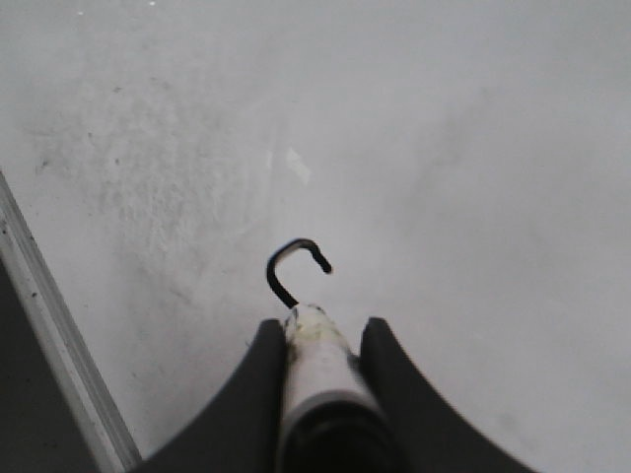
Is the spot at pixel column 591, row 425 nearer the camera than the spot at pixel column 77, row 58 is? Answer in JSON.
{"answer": true}
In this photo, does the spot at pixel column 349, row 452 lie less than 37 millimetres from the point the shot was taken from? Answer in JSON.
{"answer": false}
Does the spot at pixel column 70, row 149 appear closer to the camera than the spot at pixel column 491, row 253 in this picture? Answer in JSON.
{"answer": false}
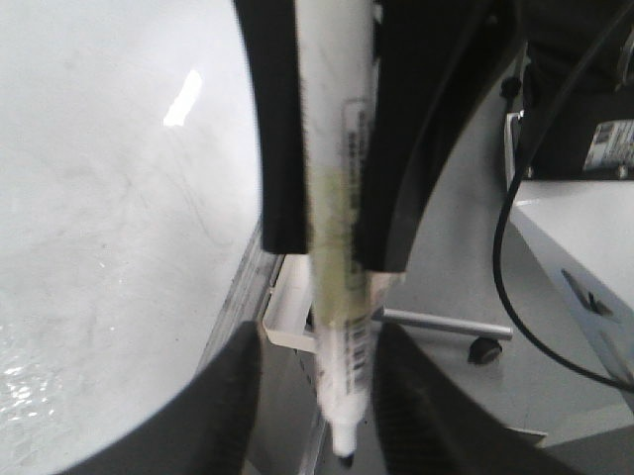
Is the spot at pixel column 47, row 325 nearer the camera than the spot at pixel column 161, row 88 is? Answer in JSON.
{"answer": true}
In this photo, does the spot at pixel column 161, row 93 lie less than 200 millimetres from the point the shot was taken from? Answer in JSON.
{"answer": false}
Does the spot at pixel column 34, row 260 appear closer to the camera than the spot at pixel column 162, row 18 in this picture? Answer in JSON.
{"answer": true}
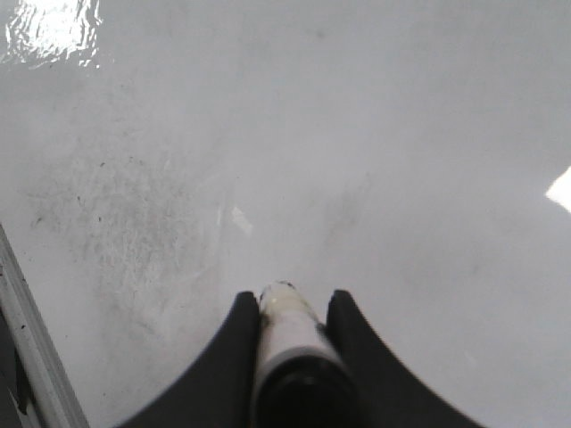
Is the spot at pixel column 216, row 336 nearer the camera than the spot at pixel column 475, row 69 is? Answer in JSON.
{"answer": true}
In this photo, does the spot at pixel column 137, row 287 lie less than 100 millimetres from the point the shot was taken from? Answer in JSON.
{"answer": false}
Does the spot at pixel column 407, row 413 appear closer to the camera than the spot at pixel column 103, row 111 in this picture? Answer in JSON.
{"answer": true}
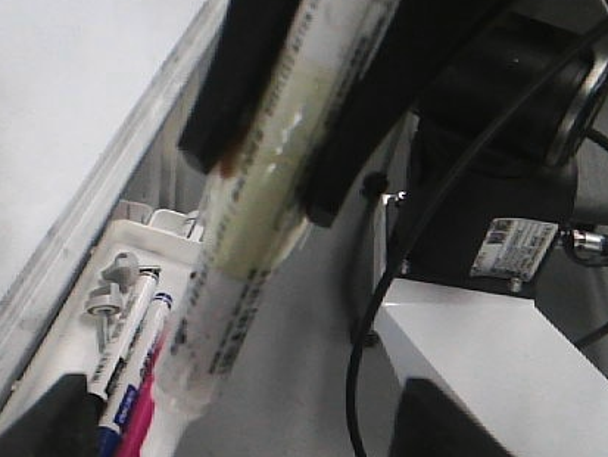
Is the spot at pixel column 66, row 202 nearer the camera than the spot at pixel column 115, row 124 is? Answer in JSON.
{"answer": true}
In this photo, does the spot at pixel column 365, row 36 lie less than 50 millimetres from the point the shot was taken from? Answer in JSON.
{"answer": false}
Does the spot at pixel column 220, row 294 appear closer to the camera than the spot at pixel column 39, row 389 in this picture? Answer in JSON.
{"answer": true}
